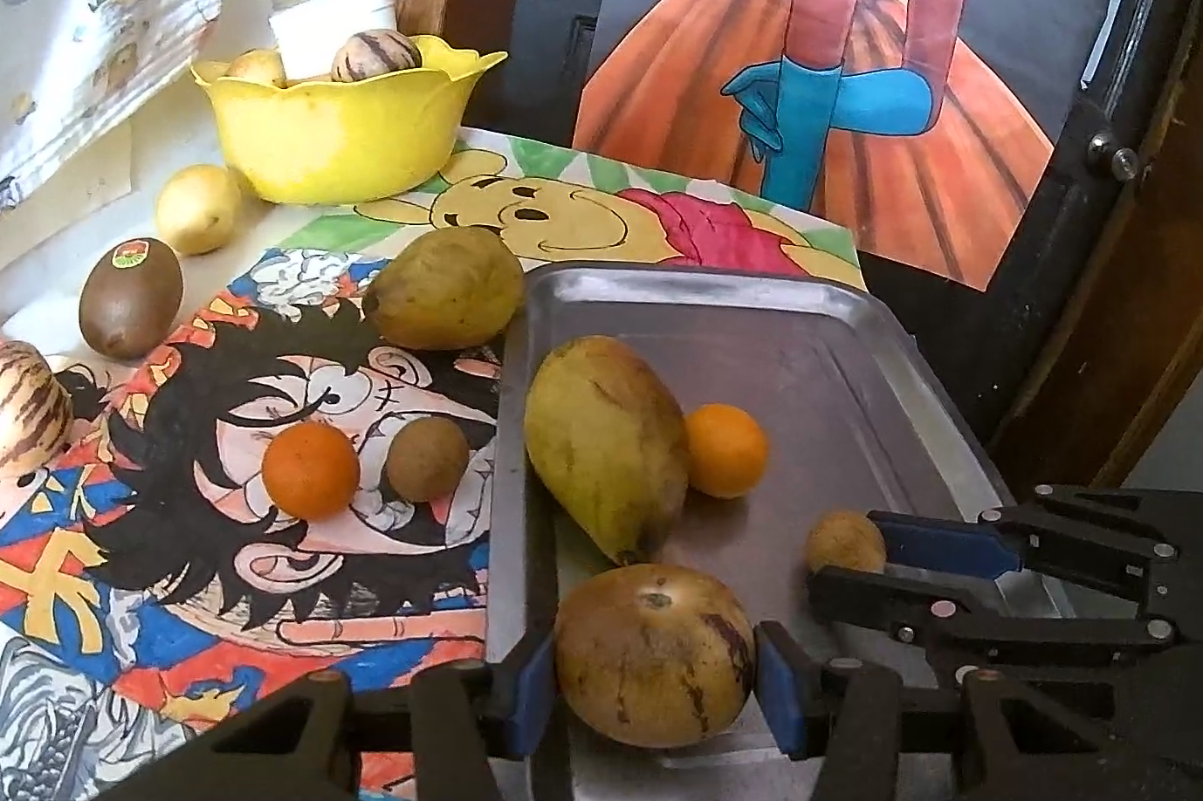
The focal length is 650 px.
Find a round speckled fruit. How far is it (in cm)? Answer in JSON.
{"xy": [652, 644], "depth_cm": 13.5}
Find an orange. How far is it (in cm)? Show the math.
Pixel: (730, 447)
Endpoints: (725, 404), (732, 497)
Span in the image = √((732 − 725)² + (497 − 404)²) = 93 px
True span ≈ 3.3 cm
Distance = focal length × true span / span in the image = 650 × 3.3 / 93 = 23.1 cm
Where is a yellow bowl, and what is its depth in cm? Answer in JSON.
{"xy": [312, 140], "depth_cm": 30.0}
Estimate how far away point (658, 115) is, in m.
0.673
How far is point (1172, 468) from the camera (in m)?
0.561
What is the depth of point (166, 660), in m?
0.139
